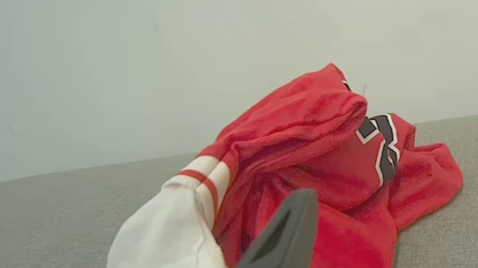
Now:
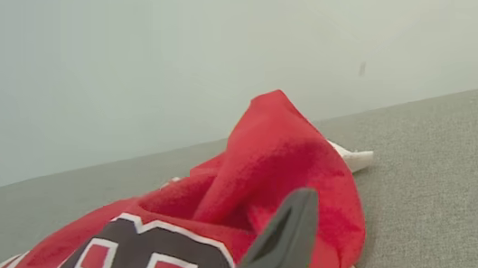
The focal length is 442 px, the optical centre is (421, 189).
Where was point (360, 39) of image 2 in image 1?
[363, 63]
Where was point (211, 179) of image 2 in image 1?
moved
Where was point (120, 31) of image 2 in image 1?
[136, 40]
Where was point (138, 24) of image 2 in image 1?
[154, 35]
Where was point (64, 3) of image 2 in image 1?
[85, 10]
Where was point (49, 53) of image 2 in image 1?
[65, 56]
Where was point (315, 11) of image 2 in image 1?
[323, 34]
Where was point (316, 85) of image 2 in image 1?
hidden
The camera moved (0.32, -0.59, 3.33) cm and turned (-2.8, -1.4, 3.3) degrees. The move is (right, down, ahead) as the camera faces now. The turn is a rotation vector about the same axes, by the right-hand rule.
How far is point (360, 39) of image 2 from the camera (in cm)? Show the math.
Same point in image 1: (363, 63)
Lens distortion: small
Corrected for the turn = (363, 63) rotated by (2.8, 1.4, -3.3) degrees = (365, 43)
Parallax in x = 365 − 360 = 5 px, too small to triangulate
Depth ≈ 57.2 cm
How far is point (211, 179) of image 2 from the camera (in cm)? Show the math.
Same point in image 1: it moved, so can't triangulate
Depth ≈ 22.5 cm
